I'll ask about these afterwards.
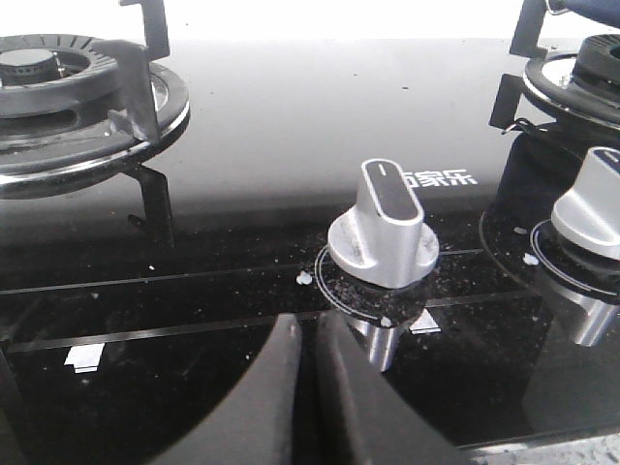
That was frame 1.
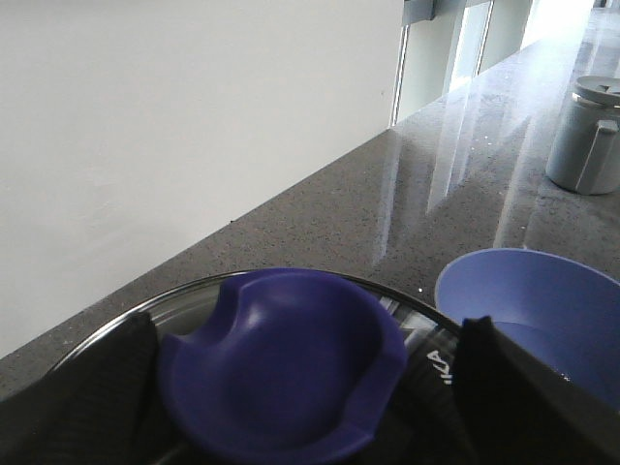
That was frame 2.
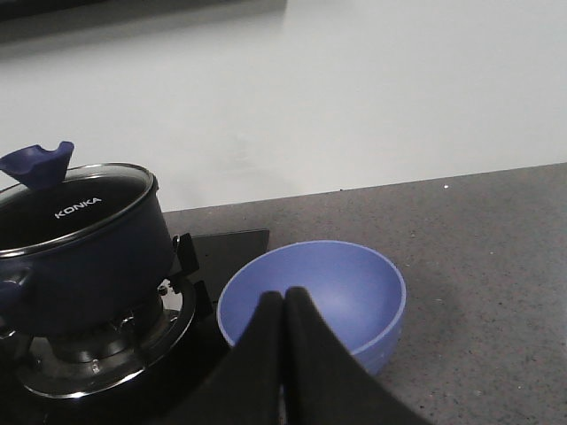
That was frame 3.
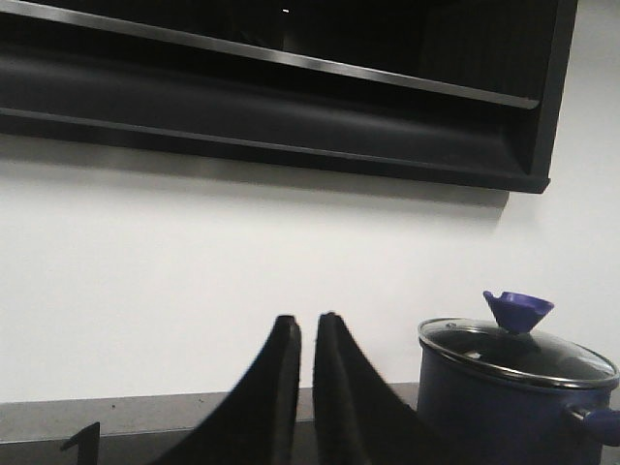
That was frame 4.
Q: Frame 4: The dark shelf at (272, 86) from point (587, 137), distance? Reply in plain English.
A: I get 53.4 cm.
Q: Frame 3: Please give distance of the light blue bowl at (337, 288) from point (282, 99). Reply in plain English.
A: ~30.2 cm
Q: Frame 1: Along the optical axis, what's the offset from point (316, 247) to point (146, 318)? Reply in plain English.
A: My estimate is -3.5 cm.
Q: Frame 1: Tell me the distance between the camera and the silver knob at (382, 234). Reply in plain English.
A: 16.1 cm.
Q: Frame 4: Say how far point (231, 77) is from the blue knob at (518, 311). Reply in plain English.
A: Roughly 40.3 cm.
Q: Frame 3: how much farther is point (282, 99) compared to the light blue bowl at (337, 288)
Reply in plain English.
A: 18.5 cm behind.
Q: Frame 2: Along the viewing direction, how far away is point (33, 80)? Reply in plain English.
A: 30.0 cm or so.
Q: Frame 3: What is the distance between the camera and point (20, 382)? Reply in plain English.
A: Somewhere near 40.2 cm.
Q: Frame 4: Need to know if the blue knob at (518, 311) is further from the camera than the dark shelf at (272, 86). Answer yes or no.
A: No.
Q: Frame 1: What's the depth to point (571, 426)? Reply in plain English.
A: That's 14.1 cm.
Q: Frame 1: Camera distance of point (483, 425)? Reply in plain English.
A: Estimated at 14.1 cm.
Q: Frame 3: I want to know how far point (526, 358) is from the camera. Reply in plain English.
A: Close to 34.5 cm.
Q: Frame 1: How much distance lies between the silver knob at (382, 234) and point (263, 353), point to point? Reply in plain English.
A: Roughly 8.0 cm.
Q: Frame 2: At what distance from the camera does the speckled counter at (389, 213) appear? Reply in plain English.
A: The speckled counter at (389, 213) sits about 54.4 cm away.
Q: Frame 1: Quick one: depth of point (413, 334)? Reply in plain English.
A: 16.8 cm from the camera.
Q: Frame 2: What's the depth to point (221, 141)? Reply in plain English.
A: 45.6 cm from the camera.
